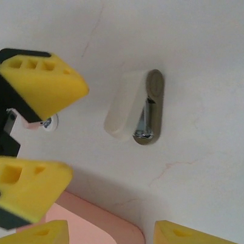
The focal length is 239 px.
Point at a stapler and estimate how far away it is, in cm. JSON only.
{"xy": [136, 112], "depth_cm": 19.0}
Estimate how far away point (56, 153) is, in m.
0.32
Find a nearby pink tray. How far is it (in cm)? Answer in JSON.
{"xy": [97, 224], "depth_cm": 22.1}
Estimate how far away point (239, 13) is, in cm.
16.9
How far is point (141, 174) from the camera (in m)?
0.23
